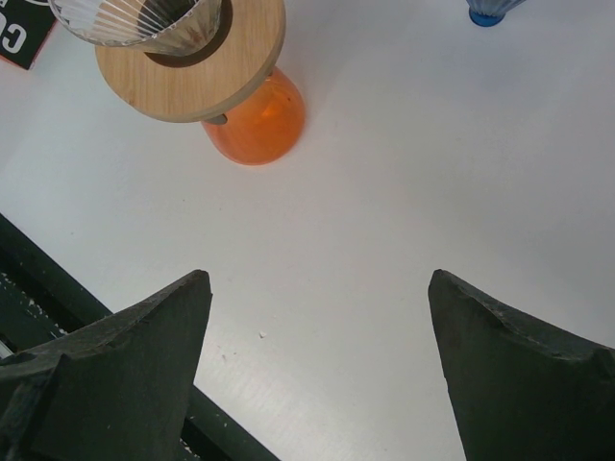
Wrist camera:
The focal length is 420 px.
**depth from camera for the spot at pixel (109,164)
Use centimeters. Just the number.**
40.8

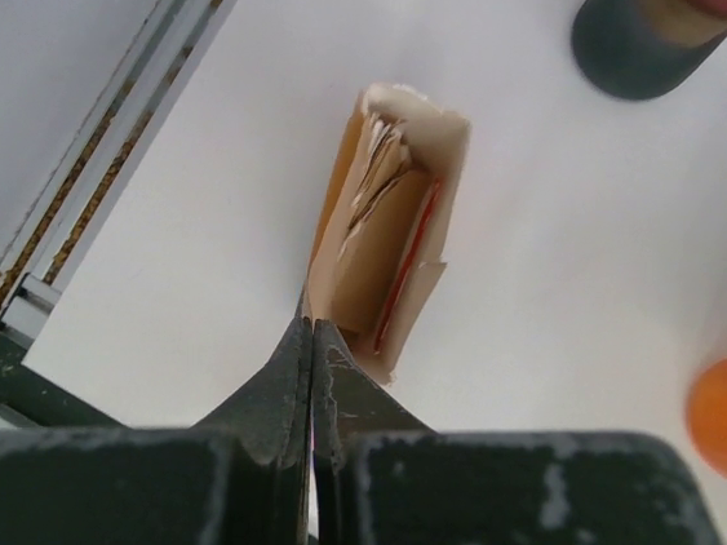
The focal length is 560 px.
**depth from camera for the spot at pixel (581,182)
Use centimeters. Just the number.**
41.3

